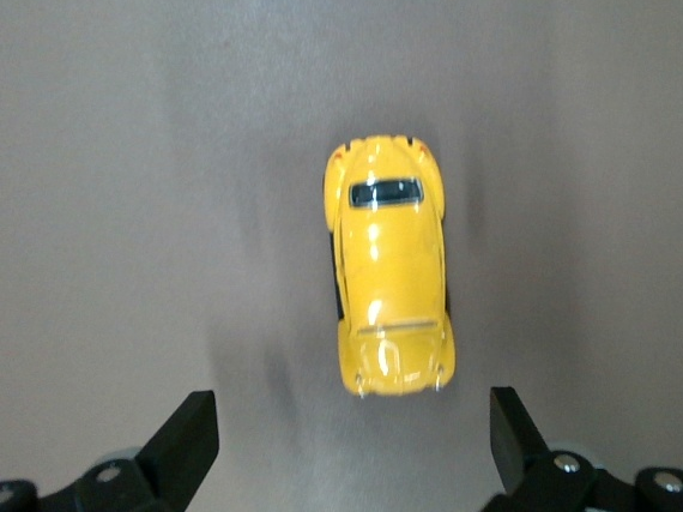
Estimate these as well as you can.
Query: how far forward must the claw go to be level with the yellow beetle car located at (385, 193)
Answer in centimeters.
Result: 1.2 cm.
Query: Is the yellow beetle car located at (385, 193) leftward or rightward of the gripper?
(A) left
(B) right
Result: (B)
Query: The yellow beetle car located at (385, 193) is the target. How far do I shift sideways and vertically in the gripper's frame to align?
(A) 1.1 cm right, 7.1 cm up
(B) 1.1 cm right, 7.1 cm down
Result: (A)
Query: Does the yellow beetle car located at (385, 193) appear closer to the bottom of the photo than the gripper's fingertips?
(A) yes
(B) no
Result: (B)
